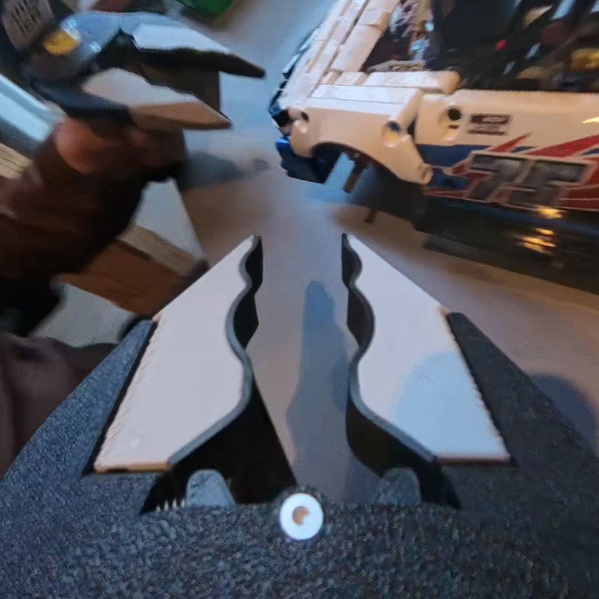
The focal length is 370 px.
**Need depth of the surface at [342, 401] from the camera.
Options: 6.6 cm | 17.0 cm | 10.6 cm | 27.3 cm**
17.0 cm

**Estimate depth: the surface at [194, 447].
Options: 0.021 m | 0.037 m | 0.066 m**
0.066 m

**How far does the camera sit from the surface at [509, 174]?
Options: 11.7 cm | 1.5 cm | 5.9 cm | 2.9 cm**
11.7 cm

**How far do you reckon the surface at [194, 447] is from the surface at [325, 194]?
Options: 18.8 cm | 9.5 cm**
18.8 cm

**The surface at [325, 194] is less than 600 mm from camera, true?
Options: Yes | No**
Yes

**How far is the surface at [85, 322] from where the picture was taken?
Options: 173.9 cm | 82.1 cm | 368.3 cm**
173.9 cm

